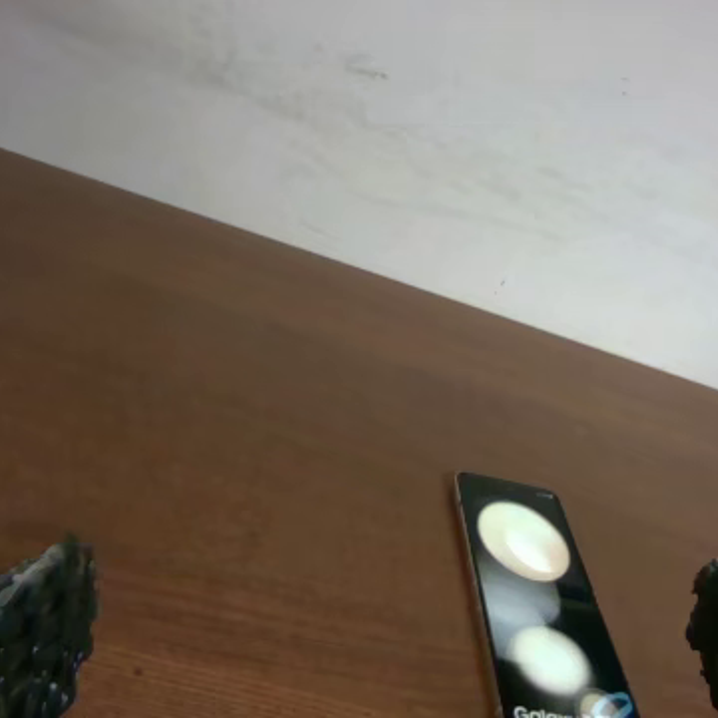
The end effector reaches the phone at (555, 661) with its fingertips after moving 71 mm right, 192 mm down and 142 mm forward.
